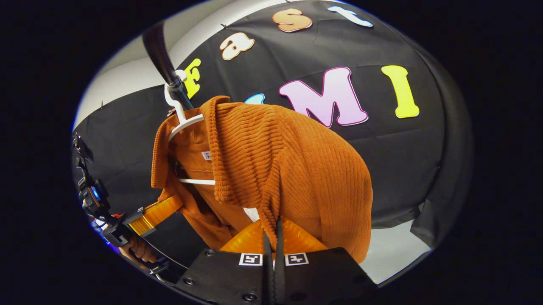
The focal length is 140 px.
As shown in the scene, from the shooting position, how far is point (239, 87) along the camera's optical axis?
0.636 meters

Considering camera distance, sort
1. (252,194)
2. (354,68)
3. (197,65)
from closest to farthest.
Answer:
(252,194) < (354,68) < (197,65)

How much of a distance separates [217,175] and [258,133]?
0.177 ft

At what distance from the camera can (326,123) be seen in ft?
1.867

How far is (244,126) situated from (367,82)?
24.29 inches

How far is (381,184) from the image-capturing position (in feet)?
1.947

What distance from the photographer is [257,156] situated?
11.4cm

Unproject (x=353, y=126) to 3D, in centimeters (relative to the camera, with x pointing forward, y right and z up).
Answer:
(52.3, 36.2, 15.1)

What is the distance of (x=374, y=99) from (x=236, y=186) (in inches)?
25.44

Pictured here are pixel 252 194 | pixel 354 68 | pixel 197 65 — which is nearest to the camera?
pixel 252 194

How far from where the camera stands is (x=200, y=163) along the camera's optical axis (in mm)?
167

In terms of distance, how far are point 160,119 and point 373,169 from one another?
1.637m

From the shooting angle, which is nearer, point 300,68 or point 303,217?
point 303,217

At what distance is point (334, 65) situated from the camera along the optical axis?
421mm

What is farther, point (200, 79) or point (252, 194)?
point (200, 79)

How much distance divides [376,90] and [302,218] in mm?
643

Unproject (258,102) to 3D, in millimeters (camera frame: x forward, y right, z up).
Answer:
(645, -75, 310)

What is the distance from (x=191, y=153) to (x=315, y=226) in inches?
7.31

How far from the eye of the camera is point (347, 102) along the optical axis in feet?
1.586

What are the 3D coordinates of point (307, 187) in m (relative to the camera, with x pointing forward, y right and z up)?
(0.113, 0.031, -0.032)

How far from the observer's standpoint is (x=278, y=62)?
0.507 metres

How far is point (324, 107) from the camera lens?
1.764 ft

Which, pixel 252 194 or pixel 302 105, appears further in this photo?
pixel 302 105
